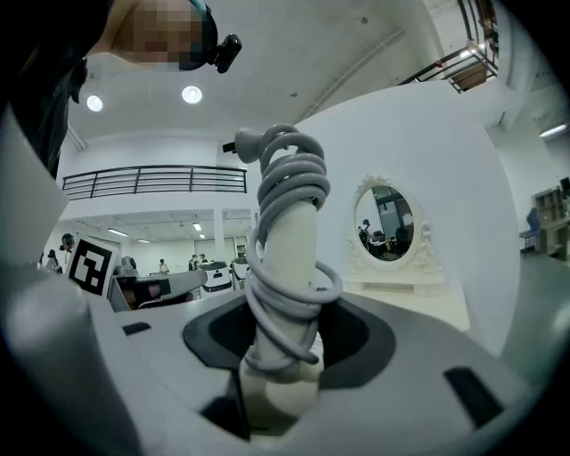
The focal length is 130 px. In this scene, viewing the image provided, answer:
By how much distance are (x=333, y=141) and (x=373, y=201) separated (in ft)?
2.41

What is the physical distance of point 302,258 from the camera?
8.6 centimetres

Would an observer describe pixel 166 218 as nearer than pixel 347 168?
No

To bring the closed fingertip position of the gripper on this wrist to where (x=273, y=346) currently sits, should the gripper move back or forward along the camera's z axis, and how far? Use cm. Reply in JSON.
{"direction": "back", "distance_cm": 3.7}

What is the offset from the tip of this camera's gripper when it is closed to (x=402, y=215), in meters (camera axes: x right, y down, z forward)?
(0.786, -0.110, 0.664)

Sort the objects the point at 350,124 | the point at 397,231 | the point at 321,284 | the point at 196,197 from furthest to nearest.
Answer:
the point at 196,197 → the point at 321,284 → the point at 350,124 → the point at 397,231

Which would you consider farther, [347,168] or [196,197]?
[196,197]

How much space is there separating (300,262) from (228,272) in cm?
271.3

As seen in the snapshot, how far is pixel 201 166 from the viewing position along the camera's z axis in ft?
11.14

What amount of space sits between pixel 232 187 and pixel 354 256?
3800 millimetres

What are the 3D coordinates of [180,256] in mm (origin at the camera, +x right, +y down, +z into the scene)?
(-5184, 1518, 5305)

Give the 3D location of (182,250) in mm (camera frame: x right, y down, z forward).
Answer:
(-5141, 1274, 5412)

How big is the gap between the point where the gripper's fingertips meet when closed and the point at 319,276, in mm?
1525

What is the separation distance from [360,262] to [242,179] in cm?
403.9

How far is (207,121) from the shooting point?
326.4cm

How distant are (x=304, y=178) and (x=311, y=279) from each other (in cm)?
7.0

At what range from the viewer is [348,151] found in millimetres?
1061

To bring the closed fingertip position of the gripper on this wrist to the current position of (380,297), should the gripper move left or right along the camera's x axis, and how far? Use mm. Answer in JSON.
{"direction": "right", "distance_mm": 604}

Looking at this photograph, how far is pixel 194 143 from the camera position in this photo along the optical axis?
3.49 metres

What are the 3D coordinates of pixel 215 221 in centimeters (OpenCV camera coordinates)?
(-188.3, -7.5, 321.2)

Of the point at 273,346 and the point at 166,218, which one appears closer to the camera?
the point at 273,346

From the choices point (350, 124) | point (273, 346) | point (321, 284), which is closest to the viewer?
point (273, 346)

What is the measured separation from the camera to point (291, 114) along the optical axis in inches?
166.05

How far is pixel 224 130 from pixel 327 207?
4724mm

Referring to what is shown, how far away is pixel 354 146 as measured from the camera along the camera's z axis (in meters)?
1.01

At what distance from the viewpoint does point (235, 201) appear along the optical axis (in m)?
3.60

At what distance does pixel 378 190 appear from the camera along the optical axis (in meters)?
0.89
